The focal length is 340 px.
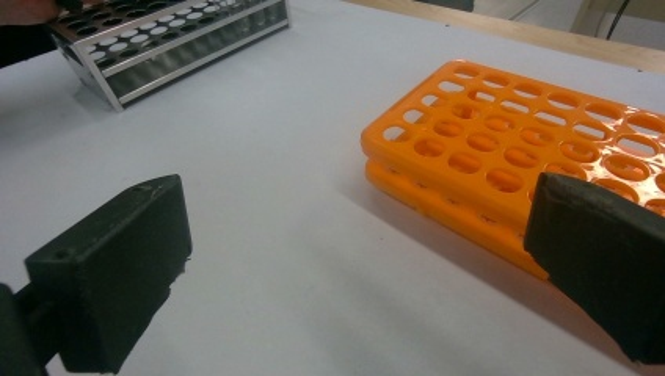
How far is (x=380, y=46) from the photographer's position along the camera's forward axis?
0.40 metres

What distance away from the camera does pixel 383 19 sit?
1.469ft

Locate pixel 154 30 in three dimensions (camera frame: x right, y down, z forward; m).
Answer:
(-0.184, -0.163, 0.350)

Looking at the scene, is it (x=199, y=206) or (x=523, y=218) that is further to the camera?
(x=199, y=206)

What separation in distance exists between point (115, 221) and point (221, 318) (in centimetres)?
14.4

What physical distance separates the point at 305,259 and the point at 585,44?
43.3 centimetres

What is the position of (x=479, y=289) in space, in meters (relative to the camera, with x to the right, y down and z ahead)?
(0.082, 0.057, 0.189)

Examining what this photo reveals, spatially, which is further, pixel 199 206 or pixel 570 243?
pixel 199 206

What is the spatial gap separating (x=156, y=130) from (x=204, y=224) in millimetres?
136

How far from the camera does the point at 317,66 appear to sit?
0.38 metres

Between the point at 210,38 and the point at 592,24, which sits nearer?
the point at 210,38

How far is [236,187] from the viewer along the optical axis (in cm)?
26.0

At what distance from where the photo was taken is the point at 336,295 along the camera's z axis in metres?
0.19

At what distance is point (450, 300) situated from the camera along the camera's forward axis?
0.612 feet

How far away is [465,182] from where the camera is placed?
18.0cm

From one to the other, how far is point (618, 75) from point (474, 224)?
26.1 centimetres

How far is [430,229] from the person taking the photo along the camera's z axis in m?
0.22

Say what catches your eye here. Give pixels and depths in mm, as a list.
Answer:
- flat orange plastic rack (508, 148): 194 mm
